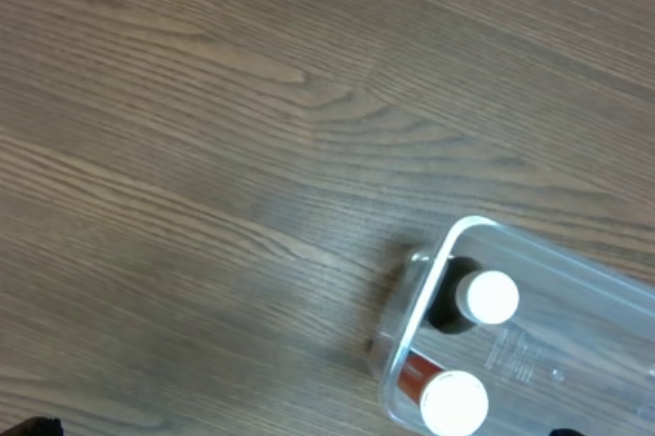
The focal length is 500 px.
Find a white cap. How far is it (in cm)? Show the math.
Position in the image: (455, 393)
Endpoints: (419, 404), (487, 404)
Apparent size = 487 - 419 = 68 px
True size ≈ 3.4 cm
Depth = focal length * true size / apparent size = 500 * 3.4 / 68 = 25.0 cm
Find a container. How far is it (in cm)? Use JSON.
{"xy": [534, 355], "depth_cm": 39.7}
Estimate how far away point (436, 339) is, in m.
0.390
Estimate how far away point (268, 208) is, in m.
0.380
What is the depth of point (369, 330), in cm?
38.5
